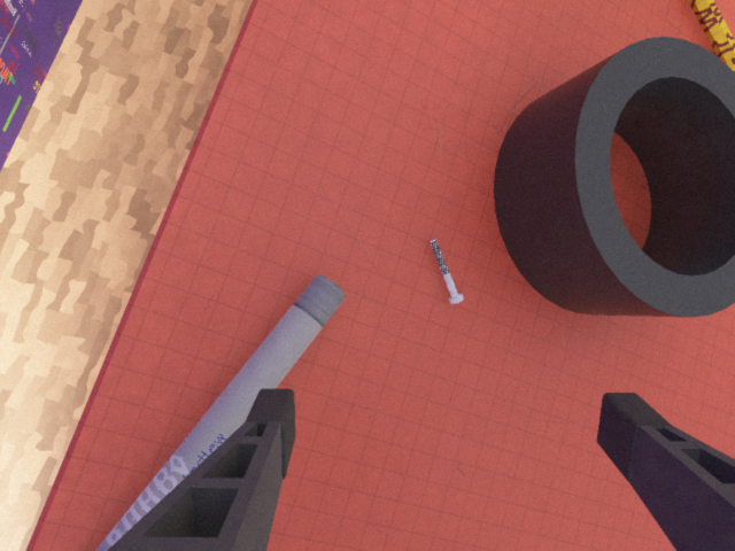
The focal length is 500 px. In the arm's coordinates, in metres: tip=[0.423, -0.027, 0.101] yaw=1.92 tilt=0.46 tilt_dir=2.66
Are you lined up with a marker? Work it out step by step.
Marker: at (239, 395)
Where the gripper would land: (368, 383)
Error right in the image: about -0.049 m
Error up in the image: about 0.000 m
Image right, in the arm's axes = (cos(yaw), sin(yaw)) = (cos(1.92), sin(1.92)) = (-0.342, 0.940)
Image up, in the arm's axes = (-sin(yaw), cos(yaw)) = (-0.940, -0.342)
Move = error right * image right + error up * image up = -0.049 * (-0.342, 0.940) + 0.000 * (-0.940, -0.342) = (0.017, -0.046) m
Goal = tip + move = (0.423, -0.027) + (0.017, -0.046) = (0.440, -0.073) m
Distance to move = sqrt(0.017^2 + (-0.046)^2) = 0.049 m
Lined up (within 0.02 m)? 0.049 >= 0.02, so no
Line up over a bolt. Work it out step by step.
Bolt: at (446, 274)
Where the gripper would land: (368, 383)
Error right in the image: about 0.031 m
Error up in the image: about 0.042 m
Image right, in the arm's axes = (cos(yaw), sin(yaw)) = (cos(1.92), sin(1.92)) = (-0.342, 0.940)
Image up, in the arm's axes = (-sin(yaw), cos(yaw)) = (-0.940, -0.342)
Move = error right * image right + error up * image up = 0.031 * (-0.342, 0.940) + 0.042 * (-0.940, -0.342) = (-0.050, 0.015) m
Goal = tip + move = (0.423, -0.027) + (-0.050, 0.015) = (0.373, -0.012) m
Distance to move = sqrt((-0.050)^2 + 0.015^2) = 0.052 m
Lined up before moving (within 0.02 m)? 0.052 >= 0.02, so no
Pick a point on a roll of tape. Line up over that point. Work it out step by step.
Roll of tape: at (575, 196)
Where the gripper would land: (368, 383)
Error right in the image: about 0.058 m
Error up in the image: about 0.068 m
Image right, in the arm's axes = (cos(yaw), sin(yaw)) = (cos(1.92), sin(1.92)) = (-0.342, 0.940)
Image up, in the arm's axes = (-sin(yaw), cos(yaw)) = (-0.940, -0.342)
Move = error right * image right + error up * image up = 0.058 * (-0.342, 0.940) + 0.068 * (-0.940, -0.342) = (-0.084, 0.031) m
Goal = tip + move = (0.423, -0.027) + (-0.084, 0.031) = (0.339, 0.004) m
Distance to move = sqrt((-0.084)^2 + 0.031^2) = 0.090 m
Lined up before moving (within 0.02 m)? 0.090 >= 0.02, so no
